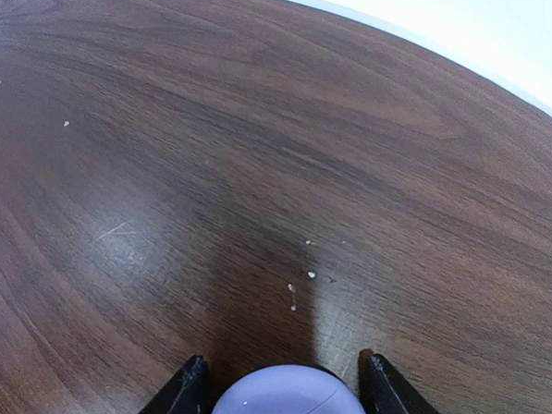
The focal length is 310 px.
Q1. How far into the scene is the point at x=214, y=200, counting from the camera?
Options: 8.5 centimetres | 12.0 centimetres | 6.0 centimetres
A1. 12.0 centimetres

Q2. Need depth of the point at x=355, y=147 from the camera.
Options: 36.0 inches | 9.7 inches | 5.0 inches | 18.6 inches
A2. 5.0 inches

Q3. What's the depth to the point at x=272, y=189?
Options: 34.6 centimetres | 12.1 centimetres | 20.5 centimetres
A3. 12.1 centimetres

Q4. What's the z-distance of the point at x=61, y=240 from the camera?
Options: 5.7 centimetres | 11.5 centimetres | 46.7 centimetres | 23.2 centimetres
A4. 11.5 centimetres

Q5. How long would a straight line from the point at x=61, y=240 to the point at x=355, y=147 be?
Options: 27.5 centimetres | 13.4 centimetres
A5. 13.4 centimetres

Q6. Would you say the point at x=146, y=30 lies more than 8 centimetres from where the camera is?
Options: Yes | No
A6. Yes

